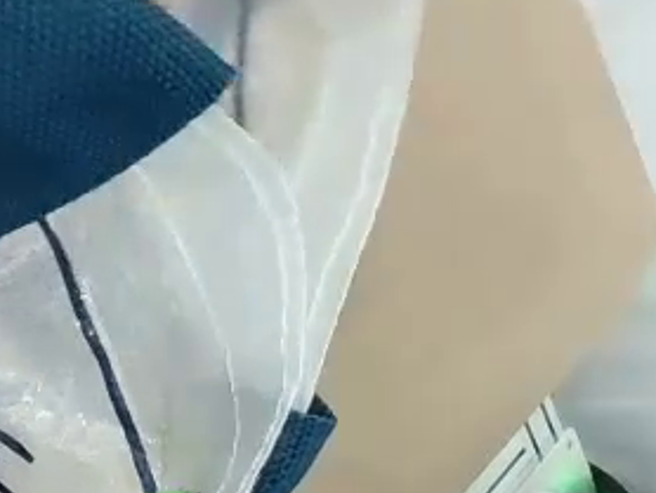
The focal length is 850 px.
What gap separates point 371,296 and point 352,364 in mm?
43

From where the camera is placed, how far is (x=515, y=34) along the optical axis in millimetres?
625

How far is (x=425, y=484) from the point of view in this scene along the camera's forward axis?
52.2cm

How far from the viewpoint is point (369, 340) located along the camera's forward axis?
1.650 ft

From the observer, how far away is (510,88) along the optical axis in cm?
61.4

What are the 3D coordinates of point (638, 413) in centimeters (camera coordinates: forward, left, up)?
(157.0, -61.1, -31.6)

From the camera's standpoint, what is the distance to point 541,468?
0.82 m

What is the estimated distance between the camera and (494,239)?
0.58 m

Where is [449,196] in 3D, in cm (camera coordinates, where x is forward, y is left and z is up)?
(55.9, -8.1, 3.3)

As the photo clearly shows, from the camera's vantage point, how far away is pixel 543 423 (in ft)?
2.70

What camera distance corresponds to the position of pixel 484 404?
0.56m

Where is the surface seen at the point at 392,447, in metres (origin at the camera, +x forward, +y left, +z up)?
(0.507, -0.041, -0.121)

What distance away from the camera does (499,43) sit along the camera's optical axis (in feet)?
2.00
